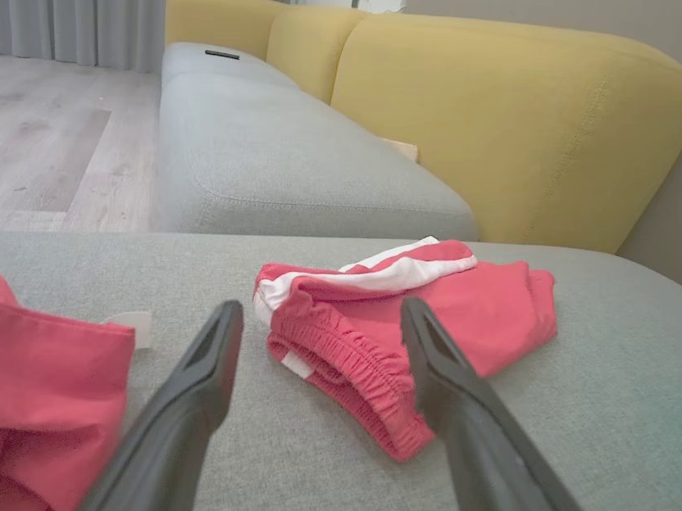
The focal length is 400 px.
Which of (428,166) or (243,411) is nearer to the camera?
(243,411)

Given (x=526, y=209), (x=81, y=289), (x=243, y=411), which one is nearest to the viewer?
(x=243, y=411)

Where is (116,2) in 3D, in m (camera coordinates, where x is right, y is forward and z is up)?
(-1.645, 2.889, 1.871)

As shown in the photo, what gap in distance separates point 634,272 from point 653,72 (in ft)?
1.167

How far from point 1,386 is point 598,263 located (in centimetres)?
67.1

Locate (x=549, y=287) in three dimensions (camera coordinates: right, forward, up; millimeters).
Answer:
(192, 376, -30)

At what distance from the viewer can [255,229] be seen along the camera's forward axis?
1.956ft

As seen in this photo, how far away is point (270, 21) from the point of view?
8.204 ft

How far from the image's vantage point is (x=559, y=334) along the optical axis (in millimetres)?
351

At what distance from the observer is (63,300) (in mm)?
256

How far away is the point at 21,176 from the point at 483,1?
1.570m

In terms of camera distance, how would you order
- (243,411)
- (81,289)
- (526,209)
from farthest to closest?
1. (526,209)
2. (81,289)
3. (243,411)

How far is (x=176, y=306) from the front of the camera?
273 mm

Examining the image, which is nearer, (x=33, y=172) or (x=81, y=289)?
(x=81, y=289)

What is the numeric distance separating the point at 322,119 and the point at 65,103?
168.1cm

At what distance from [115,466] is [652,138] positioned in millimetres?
929

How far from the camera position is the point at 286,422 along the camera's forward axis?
211 mm

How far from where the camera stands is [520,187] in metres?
0.777

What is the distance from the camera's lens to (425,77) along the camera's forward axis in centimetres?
106.5

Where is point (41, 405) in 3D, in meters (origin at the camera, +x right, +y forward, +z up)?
(-0.105, 0.130, -0.052)

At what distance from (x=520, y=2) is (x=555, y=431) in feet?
4.348

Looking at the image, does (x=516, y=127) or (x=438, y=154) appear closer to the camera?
(x=516, y=127)

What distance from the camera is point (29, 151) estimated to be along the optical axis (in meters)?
1.366
